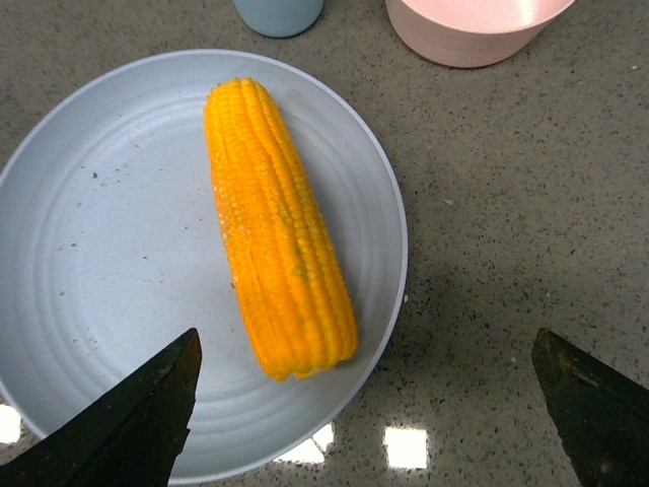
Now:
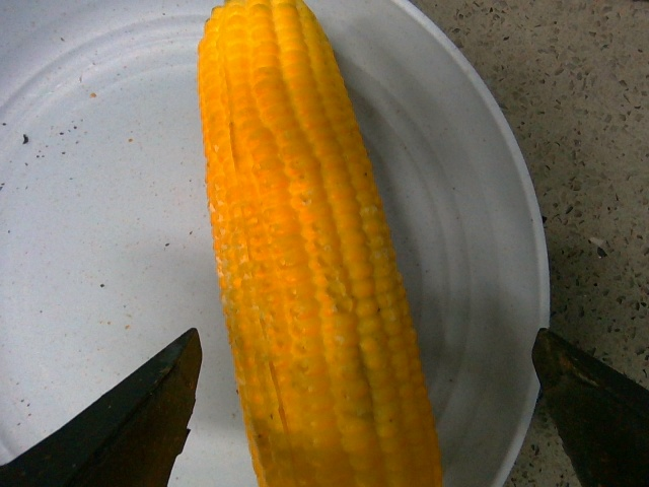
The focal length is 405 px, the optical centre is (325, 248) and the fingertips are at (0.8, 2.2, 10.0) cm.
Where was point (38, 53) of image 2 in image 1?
[105, 124]
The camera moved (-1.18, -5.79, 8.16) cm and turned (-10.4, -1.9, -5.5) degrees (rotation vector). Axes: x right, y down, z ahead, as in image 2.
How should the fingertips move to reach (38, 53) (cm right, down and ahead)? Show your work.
In image 1: (105, 124)
Lens distortion: small
With the camera's turn undone = (105, 124) rotated by (10.4, 1.9, 5.5) degrees = (122, 19)
Disparity in x = 122 - 38 = 84 px
Pixels from centre = 122 - 325 = -203 px
Depth = (focal length * move right - pixels from centre * move ahead) / disparity = (405 * (-1.18) - (-203) * 8.16) / 84 = (-477.9 - (-1656.48)) / 84 = 1178.58 / 84 = 14.0 cm
Right of the camera = (x - centre x) * depth / focal length = (38 - 325) * 14.0 / 405 = -9.9 cm
Down from the camera = (y - centre y) * depth / focal length = (53 - 248) * 14.0 / 405 = -6.7 cm
From the fingertips = (right, down, depth) - fingertips = (-9.9, -6.7, 14.0) - (0.8, 2.2, 10.0) = (-10.7, -8.9, 4.0) cm
Between the fingers? no
